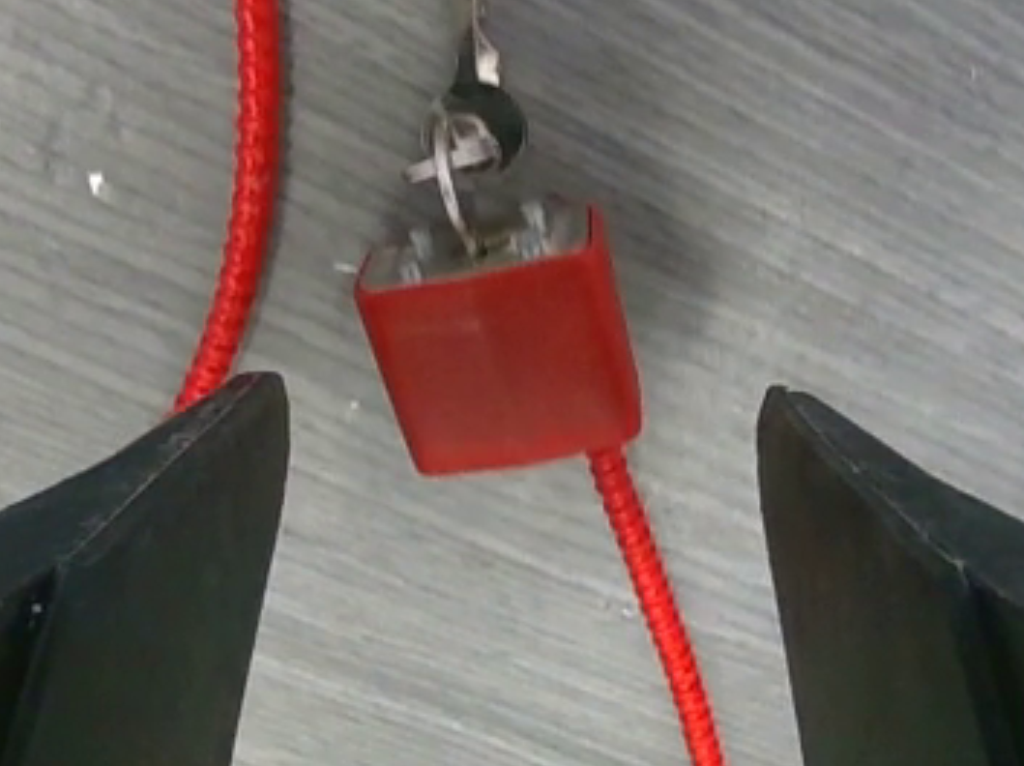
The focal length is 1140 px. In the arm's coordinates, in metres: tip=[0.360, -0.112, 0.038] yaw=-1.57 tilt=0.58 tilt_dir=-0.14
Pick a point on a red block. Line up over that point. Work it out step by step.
Red block: pixel (500, 340)
Where the gripper would land: (515, 401)
Gap right in the picture ≈ -0.002 m
Gap up in the picture ≈ 0.009 m
Picture right, in the arm's axes = (cos(yaw), sin(yaw)) = (cos(-1.57), sin(-1.57)) = (0.001, -1.000)
Picture up, in the arm's axes = (-sin(yaw), cos(yaw)) = (1.000, 0.001)
Move = gap right × picture right + gap up × picture up = -0.002 × (0.001, -1.000) + 0.009 × (1.000, 0.001) = (0.009, 0.002) m
Target = tip + move = (0.360, -0.112) + (0.009, 0.002) = (0.369, -0.110) m
Length of the move = √(0.009² + 0.002²) = 0.009 m
Lined up before the move (within 0.02 m)? 0.009 < 0.02, so yes
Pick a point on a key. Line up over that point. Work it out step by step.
Key: pixel (471, 100)
Where the gripper would land: (515, 401)
Gap right in the picture ≈ -0.005 m
Gap up in the picture ≈ 0.037 m
Picture right, in the arm's axes = (cos(yaw), sin(yaw)) = (cos(-1.57), sin(-1.57)) = (0.001, -1.000)
Picture up, in the arm's axes = (-sin(yaw), cos(yaw)) = (1.000, 0.001)
Move = gap right × picture right + gap up × picture up = -0.005 × (0.001, -1.000) + 0.037 × (1.000, 0.001) = (0.037, 0.005) m
Target = tip + move = (0.360, -0.112) + (0.037, 0.005) = (0.397, -0.107) m
Length of the move = √(0.037² + 0.005²) = 0.037 m
Lined up before the move (within 0.02 m)? 0.037 ≥ 0.02, so no
